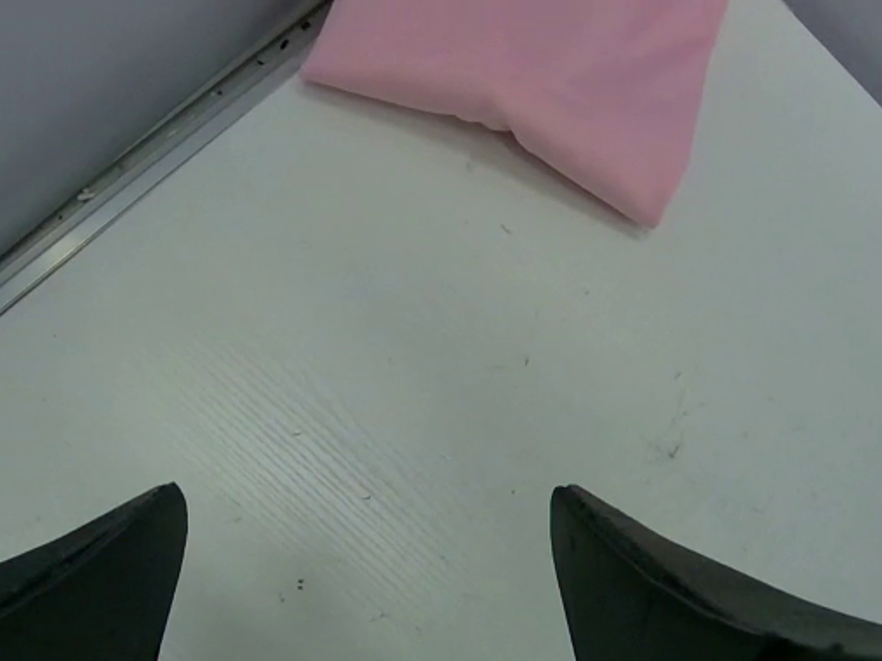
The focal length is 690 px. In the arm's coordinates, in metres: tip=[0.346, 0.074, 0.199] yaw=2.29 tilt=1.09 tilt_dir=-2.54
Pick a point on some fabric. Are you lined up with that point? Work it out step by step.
Fabric: pixel (592, 77)
Where the gripper would land if lowered straight down: (299, 527)
Error right in the image ~ 0.142 m
Error up in the image ~ 0.236 m
Image right, in the arm's axes = (cos(yaw), sin(yaw)) = (cos(2.29), sin(2.29)) = (-0.659, 0.752)
Image up, in the arm's axes = (-sin(yaw), cos(yaw)) = (-0.752, -0.659)
Move = error right * image right + error up * image up = 0.142 * (-0.659, 0.752) + 0.236 * (-0.752, -0.659) = (-0.271, -0.049) m
Goal = tip + move = (0.346, 0.074) + (-0.271, -0.049) = (0.075, 0.025) m
Distance to move = sqrt((-0.271)**2 + (-0.049)**2) = 0.275 m
Lined up (within 0.02 m)? 0.275 >= 0.02, so no
